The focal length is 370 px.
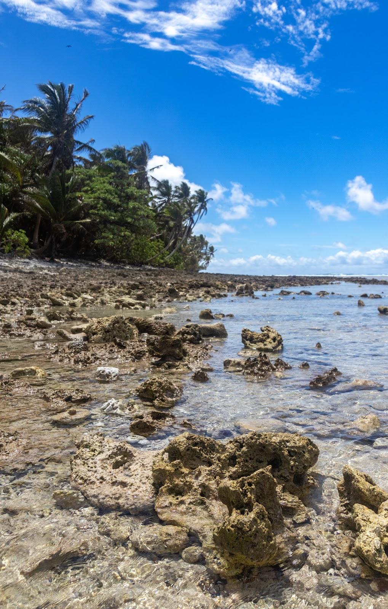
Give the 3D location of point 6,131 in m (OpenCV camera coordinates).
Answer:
(-14.84, -13.68, 29.33)

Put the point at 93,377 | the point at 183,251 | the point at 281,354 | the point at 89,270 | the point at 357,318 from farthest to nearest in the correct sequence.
the point at 183,251, the point at 89,270, the point at 357,318, the point at 281,354, the point at 93,377

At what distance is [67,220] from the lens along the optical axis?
3444 cm

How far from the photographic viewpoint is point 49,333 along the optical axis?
899 cm

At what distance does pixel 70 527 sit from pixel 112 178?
3956cm

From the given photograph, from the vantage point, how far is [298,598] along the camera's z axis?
1.98 metres

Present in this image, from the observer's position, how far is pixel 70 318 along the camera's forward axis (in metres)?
11.4

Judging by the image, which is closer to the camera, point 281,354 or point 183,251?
point 281,354

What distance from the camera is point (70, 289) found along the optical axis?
17688 millimetres

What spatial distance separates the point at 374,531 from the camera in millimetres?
2293

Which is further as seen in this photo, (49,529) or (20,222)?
(20,222)

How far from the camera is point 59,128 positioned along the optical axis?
120ft

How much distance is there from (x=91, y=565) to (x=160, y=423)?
2.17m

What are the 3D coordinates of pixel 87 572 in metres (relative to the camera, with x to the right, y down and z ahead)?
(-0.60, 1.52, 2.10)

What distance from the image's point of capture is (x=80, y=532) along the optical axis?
2412 millimetres

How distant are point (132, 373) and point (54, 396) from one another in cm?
174

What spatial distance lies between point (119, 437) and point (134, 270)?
32954mm

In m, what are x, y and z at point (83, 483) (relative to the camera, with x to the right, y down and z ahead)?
(-0.87, 1.41, 2.92)

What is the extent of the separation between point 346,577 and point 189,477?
4.16 ft

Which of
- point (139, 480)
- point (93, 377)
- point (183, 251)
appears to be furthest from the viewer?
point (183, 251)

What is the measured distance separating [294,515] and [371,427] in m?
2.06

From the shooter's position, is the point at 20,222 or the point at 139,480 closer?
the point at 139,480

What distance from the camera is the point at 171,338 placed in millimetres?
7402
